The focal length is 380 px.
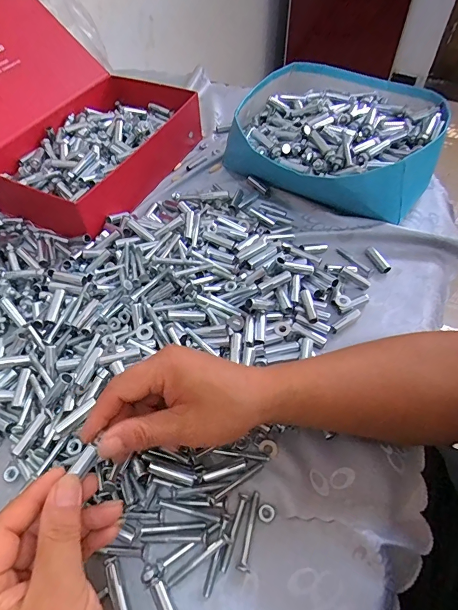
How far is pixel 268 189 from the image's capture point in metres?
0.558

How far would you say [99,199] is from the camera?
48.0 cm

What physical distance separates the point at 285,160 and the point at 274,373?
305 millimetres

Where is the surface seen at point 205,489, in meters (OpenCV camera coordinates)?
(-0.020, 0.154, 0.316)

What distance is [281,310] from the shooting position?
0.417m

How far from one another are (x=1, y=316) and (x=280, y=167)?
1.240 ft

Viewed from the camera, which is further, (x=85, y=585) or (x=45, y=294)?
(x=45, y=294)

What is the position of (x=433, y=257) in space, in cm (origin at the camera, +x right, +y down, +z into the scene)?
(25.9, -6.0, 48.2)

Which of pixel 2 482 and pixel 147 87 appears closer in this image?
pixel 2 482

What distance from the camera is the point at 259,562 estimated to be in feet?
0.967

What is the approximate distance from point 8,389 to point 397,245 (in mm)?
480

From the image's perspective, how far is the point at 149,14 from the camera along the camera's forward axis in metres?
1.091

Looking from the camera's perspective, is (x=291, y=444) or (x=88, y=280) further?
(x=88, y=280)

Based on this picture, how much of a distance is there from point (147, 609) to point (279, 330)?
10.29 inches

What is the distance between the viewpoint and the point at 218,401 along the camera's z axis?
0.265 metres

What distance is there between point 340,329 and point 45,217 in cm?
40.0

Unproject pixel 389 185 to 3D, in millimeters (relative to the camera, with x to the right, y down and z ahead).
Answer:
(197, -147, 464)

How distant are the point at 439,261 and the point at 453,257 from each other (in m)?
0.019

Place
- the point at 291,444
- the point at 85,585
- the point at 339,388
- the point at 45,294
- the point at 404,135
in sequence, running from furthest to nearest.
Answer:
the point at 404,135, the point at 45,294, the point at 291,444, the point at 339,388, the point at 85,585

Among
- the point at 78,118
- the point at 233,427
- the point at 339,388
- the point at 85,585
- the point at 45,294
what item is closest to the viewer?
the point at 85,585

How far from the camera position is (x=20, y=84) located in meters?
0.545

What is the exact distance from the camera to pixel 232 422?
0.880 feet

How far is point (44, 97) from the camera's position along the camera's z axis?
0.563 m
